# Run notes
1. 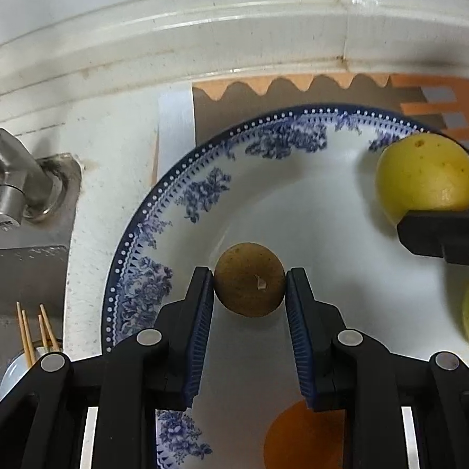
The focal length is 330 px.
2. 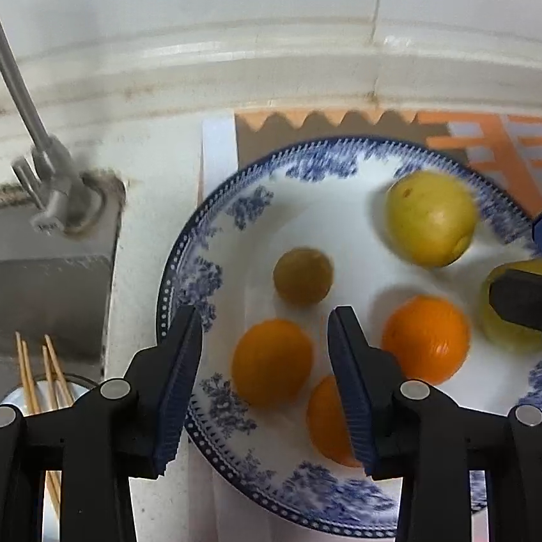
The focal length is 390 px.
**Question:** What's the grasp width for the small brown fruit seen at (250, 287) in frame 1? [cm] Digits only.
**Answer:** 2.5

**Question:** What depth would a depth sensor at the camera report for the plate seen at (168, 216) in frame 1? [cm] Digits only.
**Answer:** 14.6

